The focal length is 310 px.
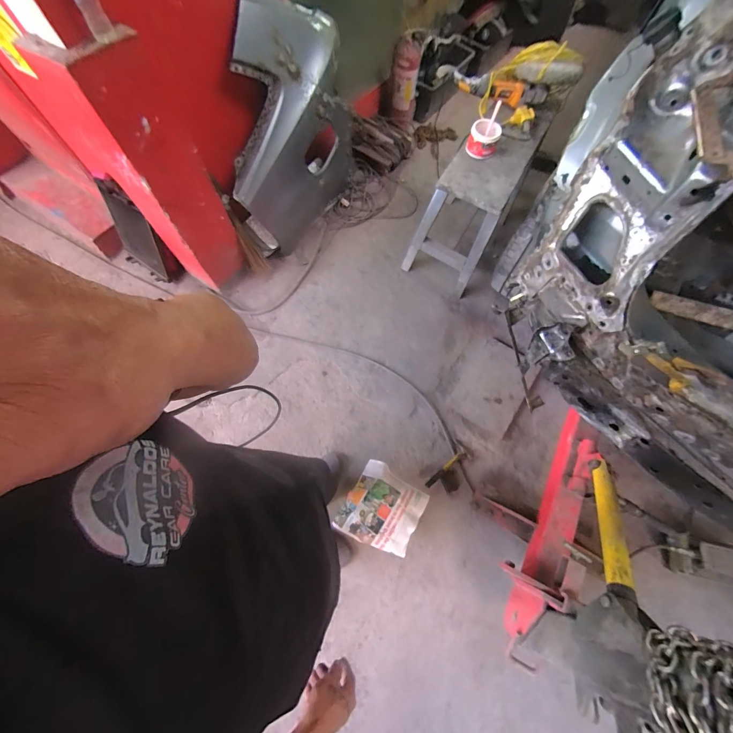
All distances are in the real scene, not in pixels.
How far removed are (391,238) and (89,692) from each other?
1.80m

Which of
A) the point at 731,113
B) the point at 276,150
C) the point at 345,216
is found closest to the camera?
the point at 731,113

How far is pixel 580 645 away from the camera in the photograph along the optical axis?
2.448 ft

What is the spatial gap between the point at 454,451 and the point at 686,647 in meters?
0.82

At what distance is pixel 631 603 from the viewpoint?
27.73 inches

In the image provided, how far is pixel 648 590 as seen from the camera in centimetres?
115.1

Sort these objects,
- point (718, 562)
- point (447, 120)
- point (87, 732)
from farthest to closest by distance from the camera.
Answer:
point (447, 120) > point (718, 562) > point (87, 732)

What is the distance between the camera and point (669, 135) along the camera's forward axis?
1.872 ft

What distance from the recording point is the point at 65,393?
72 mm

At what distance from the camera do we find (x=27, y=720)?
0.704ft

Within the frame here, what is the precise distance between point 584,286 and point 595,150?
0.877 ft

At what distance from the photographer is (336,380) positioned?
4.961 feet

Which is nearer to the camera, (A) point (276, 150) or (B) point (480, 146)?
(B) point (480, 146)

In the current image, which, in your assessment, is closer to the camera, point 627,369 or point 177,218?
point 627,369

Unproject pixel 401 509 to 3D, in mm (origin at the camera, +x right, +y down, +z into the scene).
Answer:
(121, 501, 1098)

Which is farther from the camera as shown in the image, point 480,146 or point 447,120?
point 447,120

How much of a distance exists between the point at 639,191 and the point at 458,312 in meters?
1.04

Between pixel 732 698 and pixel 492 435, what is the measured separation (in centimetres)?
92.7

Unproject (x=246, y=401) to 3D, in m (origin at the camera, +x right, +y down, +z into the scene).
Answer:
(-0.560, 0.163, 1.456)

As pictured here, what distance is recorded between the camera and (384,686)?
3.454 feet

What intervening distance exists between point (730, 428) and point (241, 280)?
182.8 centimetres

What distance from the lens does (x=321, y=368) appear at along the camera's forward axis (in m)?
1.53

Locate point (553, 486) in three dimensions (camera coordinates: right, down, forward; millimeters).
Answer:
(692, 444, 1155)
